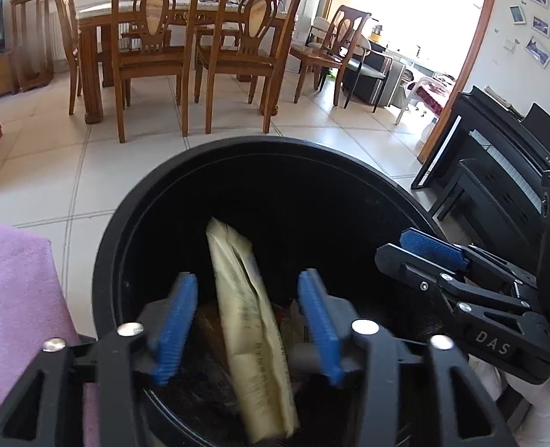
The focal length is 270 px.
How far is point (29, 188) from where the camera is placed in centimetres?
92.9

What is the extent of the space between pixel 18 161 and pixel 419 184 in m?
2.614

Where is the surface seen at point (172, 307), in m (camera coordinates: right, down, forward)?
(-0.035, 0.030, 0.086)

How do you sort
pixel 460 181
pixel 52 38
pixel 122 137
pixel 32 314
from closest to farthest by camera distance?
1. pixel 32 314
2. pixel 460 181
3. pixel 122 137
4. pixel 52 38

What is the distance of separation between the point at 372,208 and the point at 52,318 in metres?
0.281

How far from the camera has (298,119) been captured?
6.424 ft

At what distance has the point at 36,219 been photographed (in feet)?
2.787

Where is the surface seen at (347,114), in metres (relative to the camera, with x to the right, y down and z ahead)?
(0.690, -1.001, 2.296)

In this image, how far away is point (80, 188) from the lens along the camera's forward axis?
1.029 m

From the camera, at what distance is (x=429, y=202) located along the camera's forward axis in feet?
5.368

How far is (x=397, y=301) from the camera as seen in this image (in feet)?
0.811

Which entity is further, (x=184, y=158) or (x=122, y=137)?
(x=122, y=137)

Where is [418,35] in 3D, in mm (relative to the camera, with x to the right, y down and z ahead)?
(2172, -2639, 2754)

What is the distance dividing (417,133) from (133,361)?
3.125 metres

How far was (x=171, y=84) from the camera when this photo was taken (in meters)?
1.922

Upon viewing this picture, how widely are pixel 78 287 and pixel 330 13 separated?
3.620 m

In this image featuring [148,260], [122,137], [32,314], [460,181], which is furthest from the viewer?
[122,137]

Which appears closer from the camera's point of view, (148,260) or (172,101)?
(148,260)

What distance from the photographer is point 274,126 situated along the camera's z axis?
70.51 inches

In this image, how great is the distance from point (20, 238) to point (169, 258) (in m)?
0.121

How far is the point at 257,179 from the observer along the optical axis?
0.249m

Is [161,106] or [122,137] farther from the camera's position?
[161,106]

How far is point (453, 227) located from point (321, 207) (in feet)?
5.365
